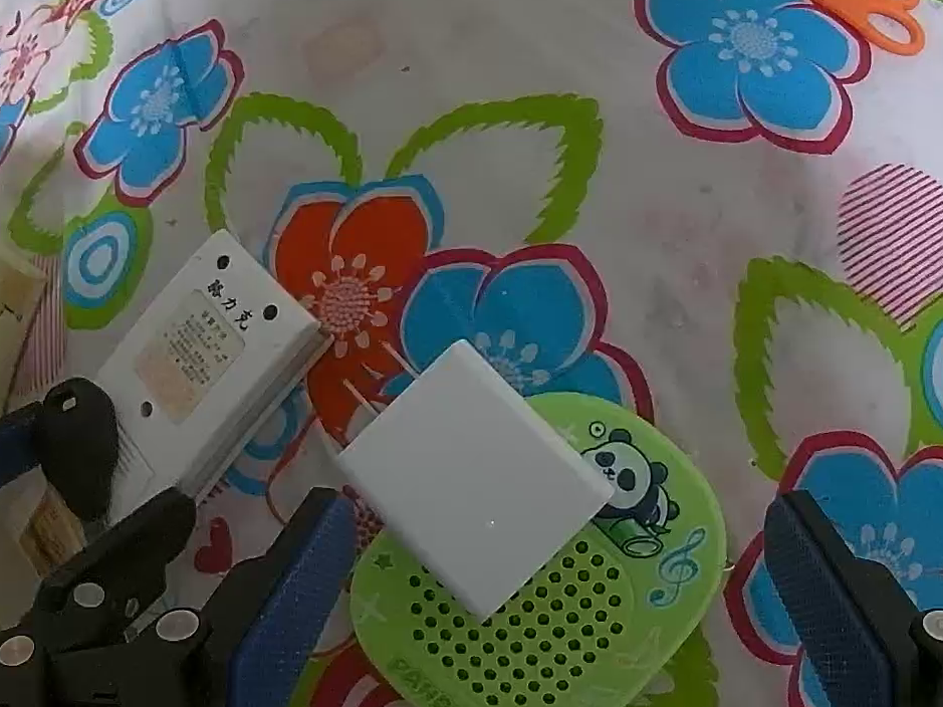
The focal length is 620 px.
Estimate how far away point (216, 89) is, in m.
0.193
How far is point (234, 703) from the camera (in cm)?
6.1
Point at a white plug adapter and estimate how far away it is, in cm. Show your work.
Location: (479, 482)
Edges: (397, 398), (551, 557)
Size in pixels = sqrt((551 - 397)**2 + (557 - 398)**2) = 221 px
Real size ~ 4.5 cm
Depth = focal length * real size / size in pixels = 620 * 4.5 / 221 = 12.6 cm
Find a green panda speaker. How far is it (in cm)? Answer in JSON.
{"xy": [564, 653], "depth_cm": 13.3}
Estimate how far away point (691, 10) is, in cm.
19.4
